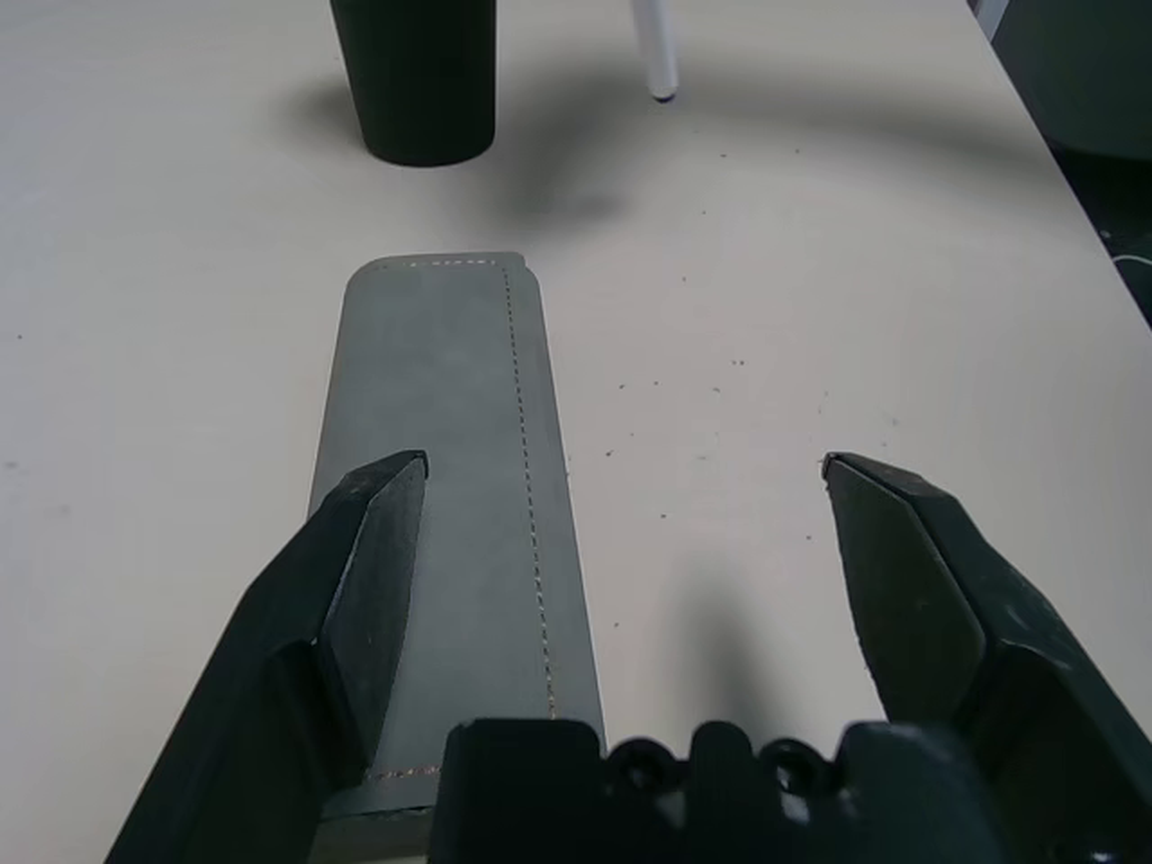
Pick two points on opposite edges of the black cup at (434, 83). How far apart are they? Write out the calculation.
Real span ≈ 5.9 cm
Edge pixels: (350, 83), (494, 83)
Apparent span = 494 - 350 = 144 px
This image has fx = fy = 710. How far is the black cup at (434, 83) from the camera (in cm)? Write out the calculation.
Depth = focal length · real span / apparent span = 710 · 5.9 / 144 = 29.1 cm
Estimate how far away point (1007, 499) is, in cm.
18.7
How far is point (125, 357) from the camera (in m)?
0.22
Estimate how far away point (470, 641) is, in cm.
12.9
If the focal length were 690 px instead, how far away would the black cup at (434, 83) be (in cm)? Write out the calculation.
Depth = focal length · real span / apparent span = 690 · 5.9 / 144 = 28.3 cm
